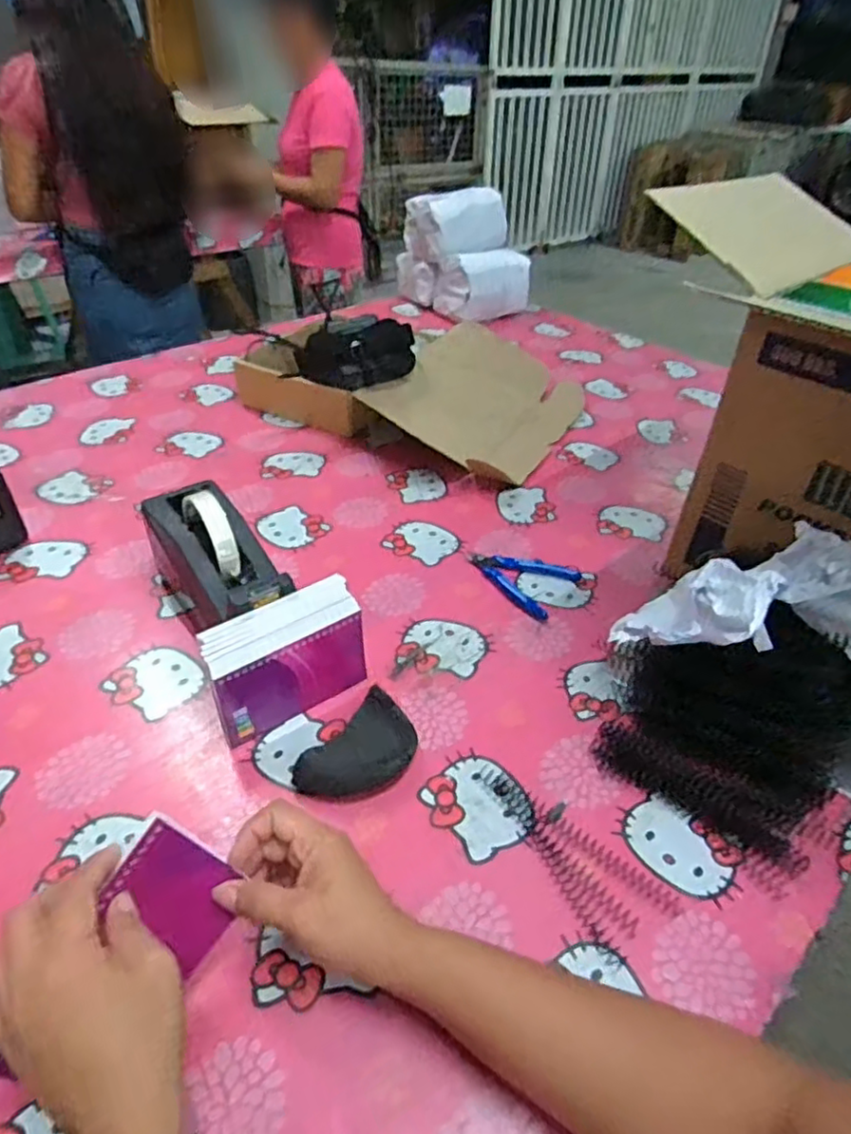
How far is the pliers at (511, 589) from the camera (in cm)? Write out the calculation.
Opposite edges: (469, 558), (548, 617)
Real size parallel to the image plane: about 10.7 cm
Apparent size = sqrt((548 - 469)^2 + (617 - 558)^2) = 99 px
Focal length: about 660 px
Depth = focal length * real size / apparent size = 660 * 10.7 / 99 = 71.3 cm
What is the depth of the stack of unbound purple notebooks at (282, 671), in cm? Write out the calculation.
Opposite edges: (212, 693), (362, 628)
Real size parallel to the image plane: about 13.9 cm
Apparent size = sqrt((362 - 212)^2 + (693 - 628)^2) = 163 px
Depth = focal length * real size / apparent size = 660 * 13.9 / 163 = 56.3 cm
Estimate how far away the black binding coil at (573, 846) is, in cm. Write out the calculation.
Opposite edges: (509, 774), (626, 938)
Real size parallel to the image plane: about 14.6 cm
Apparent size = sqrt((626 - 509)^2 + (938 - 774)^2) = 201 px
Depth = focal length * real size / apparent size = 660 * 14.6 / 201 = 47.9 cm
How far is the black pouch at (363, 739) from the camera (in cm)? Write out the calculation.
Opposite edges: (298, 793), (395, 701)
Real size parallel to the image plane: about 10.7 cm
Apparent size = sqrt((395 - 298)^2 + (793 - 701)^2) = 134 px
Depth = focal length * real size / apparent size = 660 * 10.7 / 134 = 52.7 cm
